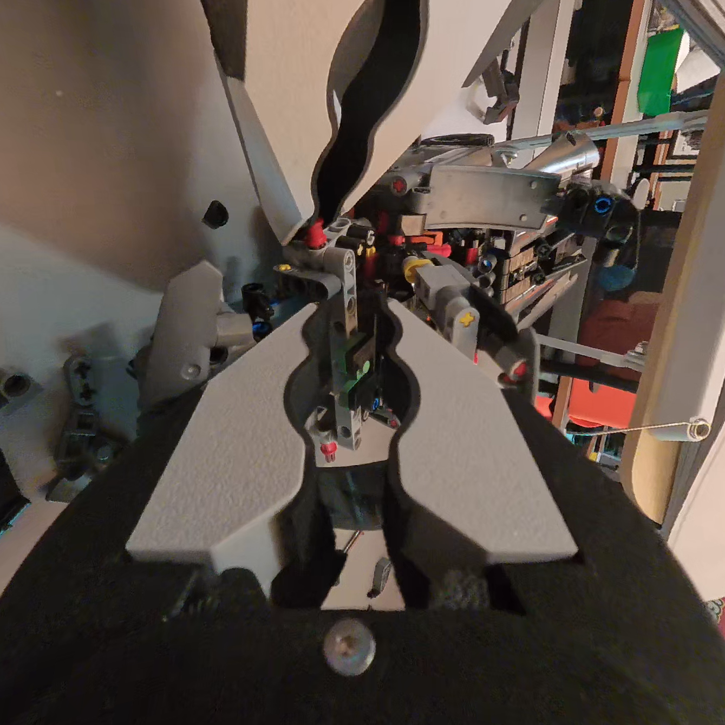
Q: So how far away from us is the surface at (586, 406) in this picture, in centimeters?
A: around 164.5 centimeters
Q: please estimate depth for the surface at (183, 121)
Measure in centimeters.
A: around 14.3 centimeters
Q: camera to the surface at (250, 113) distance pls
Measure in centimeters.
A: around 9.0 centimeters
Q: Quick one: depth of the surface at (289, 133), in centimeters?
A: around 9.7 centimeters
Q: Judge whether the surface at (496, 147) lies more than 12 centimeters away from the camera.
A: yes
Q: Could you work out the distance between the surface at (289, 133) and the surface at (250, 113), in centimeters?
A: around 1.0 centimeters
